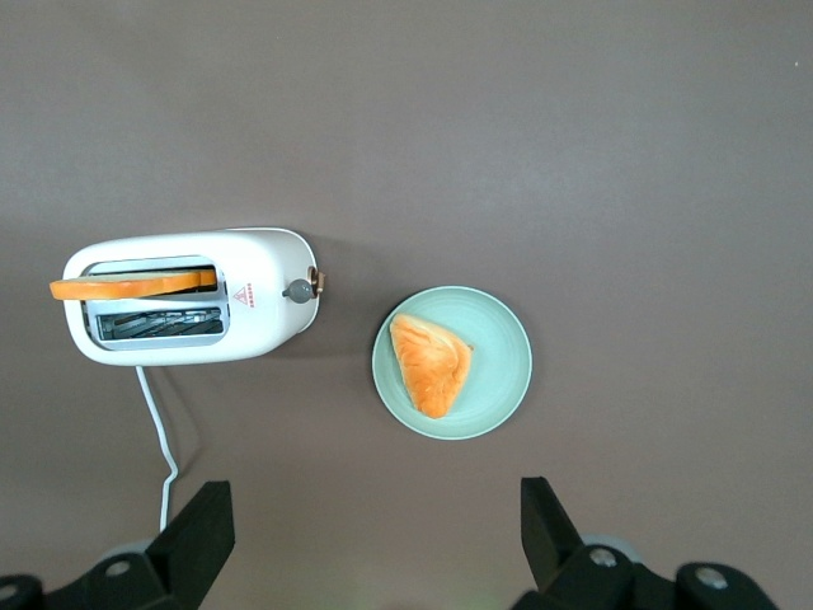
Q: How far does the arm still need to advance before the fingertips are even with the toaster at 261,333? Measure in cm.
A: Still 32.6 cm.
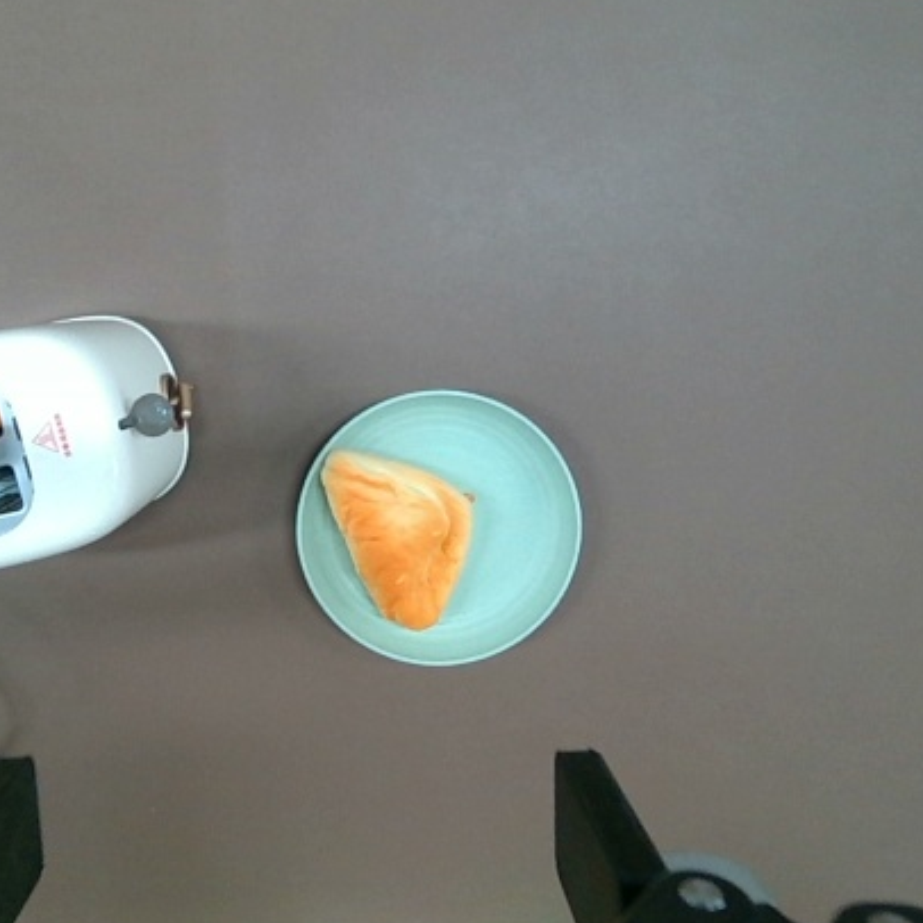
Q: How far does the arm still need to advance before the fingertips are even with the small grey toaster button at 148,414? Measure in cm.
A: Still 34.1 cm.
